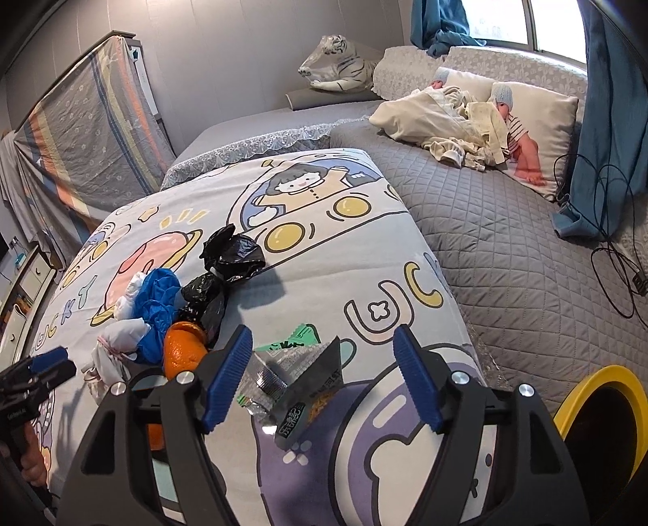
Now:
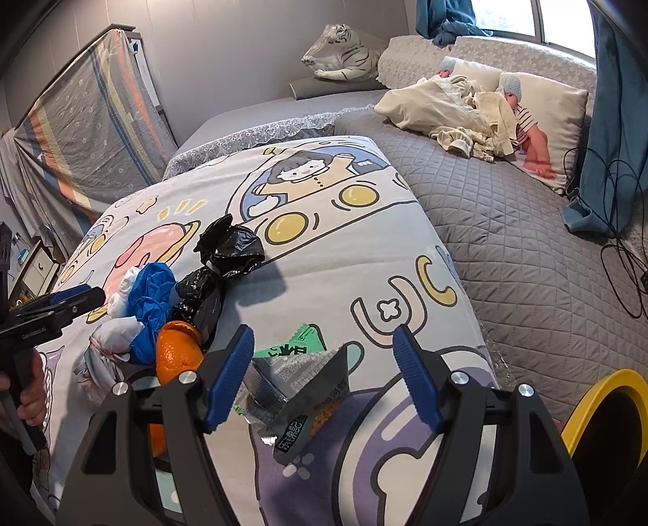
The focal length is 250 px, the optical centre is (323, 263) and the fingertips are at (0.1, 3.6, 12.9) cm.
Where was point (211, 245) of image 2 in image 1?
[215, 253]
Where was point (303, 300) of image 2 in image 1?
[301, 302]
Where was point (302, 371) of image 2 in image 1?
[301, 361]
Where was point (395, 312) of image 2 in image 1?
[384, 313]
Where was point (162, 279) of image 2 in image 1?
[168, 284]
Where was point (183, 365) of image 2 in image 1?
[191, 361]
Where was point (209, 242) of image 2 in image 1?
[213, 250]
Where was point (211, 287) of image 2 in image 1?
[215, 291]
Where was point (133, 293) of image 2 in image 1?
[140, 297]
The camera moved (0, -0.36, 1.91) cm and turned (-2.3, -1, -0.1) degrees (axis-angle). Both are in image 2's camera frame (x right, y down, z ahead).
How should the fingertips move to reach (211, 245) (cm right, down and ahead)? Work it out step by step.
Match in image 1: (215, 253)
Lens distortion: small
Corrected for the turn = (215, 253) rotated by (2.3, 1, 0.1) degrees = (220, 243)
Parallax in x = 220 - 211 = 9 px, too small to triangulate
Depth ≈ 20.2 cm
Right of the camera ≈ -9.8 cm
Down from the camera ≈ -1.5 cm
From the fingertips = (right, down, depth) - fingertips = (-9.8, -1.5, 20.2) - (0.1, 3.6, 12.9) = (-9.9, -5.1, 7.3) cm
Would closing now pinch that exact spot? no
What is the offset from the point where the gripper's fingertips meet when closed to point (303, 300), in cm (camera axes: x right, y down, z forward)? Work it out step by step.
Match in image 1: (301, 302)
Lens distortion: small
Corrected for the turn = (301, 302) rotated by (2.3, 1, 0.1) degrees = (305, 292)
Parallax in y = 292 - 300 = -8 px, too small to triangulate
Depth ≈ 19.1 cm
Right of the camera = (x - centre x) · depth / focal length = (303 - 323) · 19.1 / 250 = -1.5 cm
Down from the camera = (y - centre y) · depth / focal length = (300 - 263) · 19.1 / 250 = 2.8 cm
From the fingertips = (right, down, depth) - fingertips = (-1.5, 2.8, 19.1) - (0.1, 3.6, 12.9) = (-1.6, -0.8, 6.2) cm
Would closing now pinch that exact spot? no
